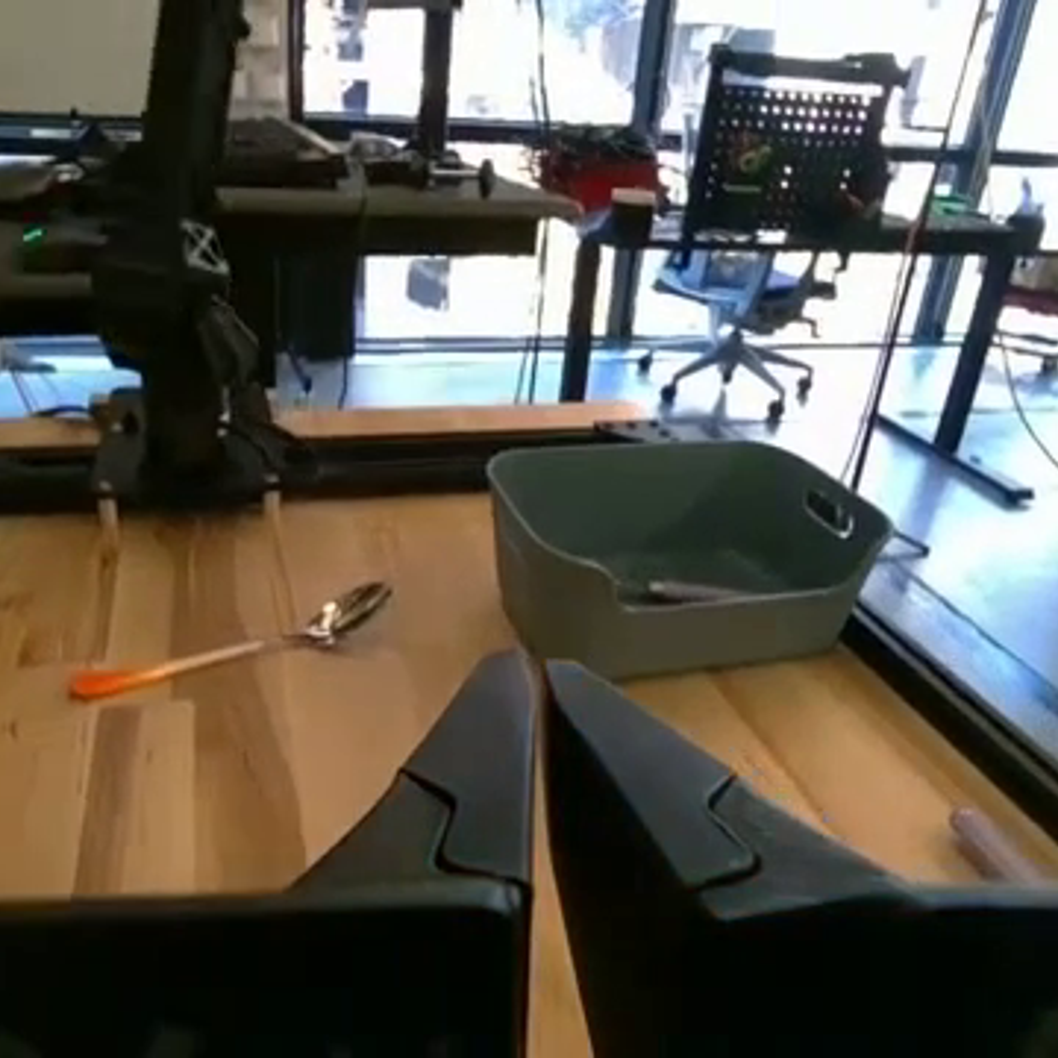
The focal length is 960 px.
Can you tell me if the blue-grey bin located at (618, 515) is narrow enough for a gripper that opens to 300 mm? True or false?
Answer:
true
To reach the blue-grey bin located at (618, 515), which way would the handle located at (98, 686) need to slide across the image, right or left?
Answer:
right
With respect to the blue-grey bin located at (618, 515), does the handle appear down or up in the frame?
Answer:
down
